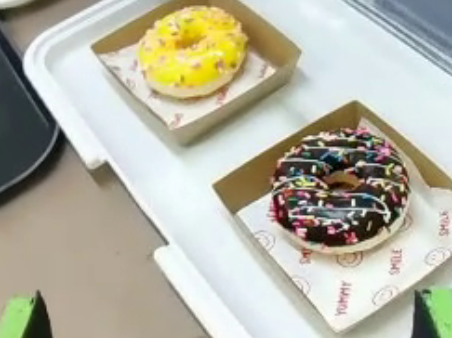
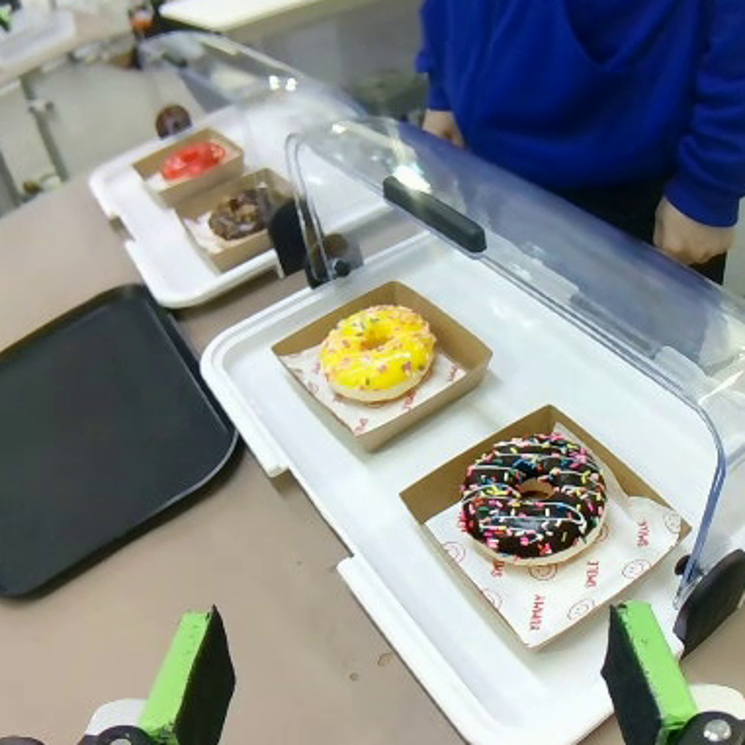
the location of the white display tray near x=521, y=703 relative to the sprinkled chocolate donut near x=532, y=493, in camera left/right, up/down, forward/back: 10 mm left, 117 mm down and 57 mm back
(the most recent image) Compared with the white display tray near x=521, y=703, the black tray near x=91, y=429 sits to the left in the photo.
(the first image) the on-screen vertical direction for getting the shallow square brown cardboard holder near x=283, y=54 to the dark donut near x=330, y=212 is down
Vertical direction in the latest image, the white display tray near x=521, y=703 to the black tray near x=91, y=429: up.
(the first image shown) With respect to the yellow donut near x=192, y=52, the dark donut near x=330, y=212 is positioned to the right in the frame.
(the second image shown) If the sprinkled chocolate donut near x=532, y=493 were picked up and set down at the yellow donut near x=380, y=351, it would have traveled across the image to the left.
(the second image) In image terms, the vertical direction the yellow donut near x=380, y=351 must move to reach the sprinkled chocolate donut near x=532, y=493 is down.
